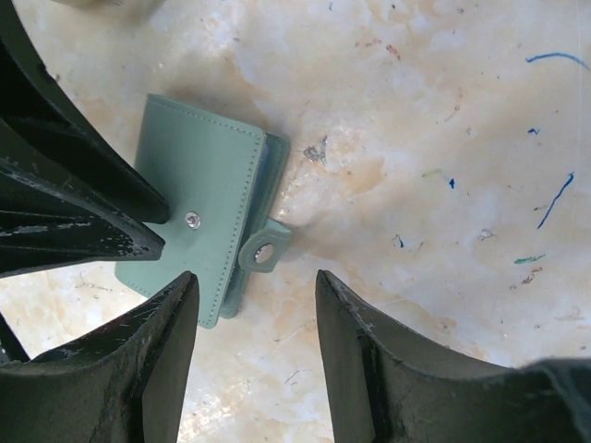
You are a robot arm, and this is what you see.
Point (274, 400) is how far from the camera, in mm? 223 mm.
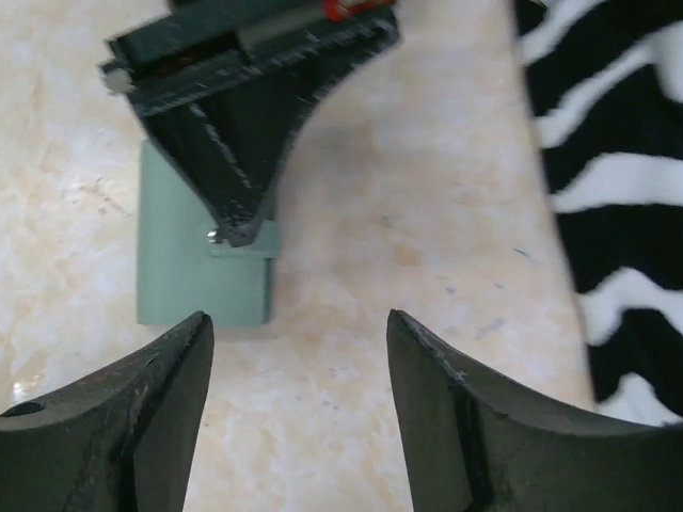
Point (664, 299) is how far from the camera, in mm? 319 mm.
